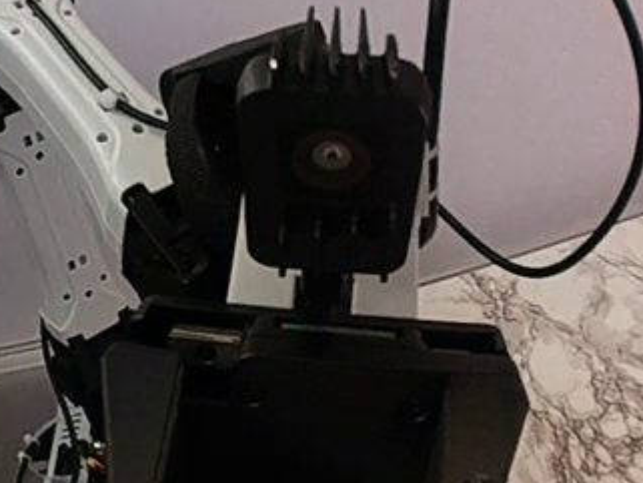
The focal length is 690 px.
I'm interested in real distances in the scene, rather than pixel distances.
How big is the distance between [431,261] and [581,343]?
230 mm

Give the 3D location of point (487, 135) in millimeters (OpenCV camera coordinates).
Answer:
(202, -124, 813)

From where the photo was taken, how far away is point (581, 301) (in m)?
0.70

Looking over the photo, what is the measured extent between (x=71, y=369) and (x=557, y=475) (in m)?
0.40

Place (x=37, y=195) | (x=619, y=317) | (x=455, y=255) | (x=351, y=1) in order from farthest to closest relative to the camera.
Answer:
(x=455, y=255)
(x=351, y=1)
(x=619, y=317)
(x=37, y=195)

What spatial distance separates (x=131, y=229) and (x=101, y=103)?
0.236 feet

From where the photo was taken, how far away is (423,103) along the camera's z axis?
126 mm

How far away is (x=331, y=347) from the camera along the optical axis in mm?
171

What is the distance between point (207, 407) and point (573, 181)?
31.28 inches

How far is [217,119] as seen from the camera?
23.3 centimetres

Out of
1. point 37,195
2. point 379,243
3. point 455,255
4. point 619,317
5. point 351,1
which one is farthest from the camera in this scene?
point 455,255

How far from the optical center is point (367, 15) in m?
0.72

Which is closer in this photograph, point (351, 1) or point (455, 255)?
point (351, 1)

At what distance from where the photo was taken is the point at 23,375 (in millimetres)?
743

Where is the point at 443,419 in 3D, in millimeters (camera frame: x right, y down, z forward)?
(29, 41, 157)

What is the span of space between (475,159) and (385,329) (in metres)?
0.67

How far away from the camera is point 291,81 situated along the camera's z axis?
0.12 m

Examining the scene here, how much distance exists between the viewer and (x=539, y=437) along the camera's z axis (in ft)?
1.80

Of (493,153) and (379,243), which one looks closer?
(379,243)

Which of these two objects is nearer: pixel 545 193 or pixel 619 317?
pixel 619 317

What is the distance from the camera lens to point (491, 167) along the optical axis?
831 mm

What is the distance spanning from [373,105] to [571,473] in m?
0.47

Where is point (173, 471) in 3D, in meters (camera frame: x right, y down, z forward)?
(-0.034, 0.055, 0.156)
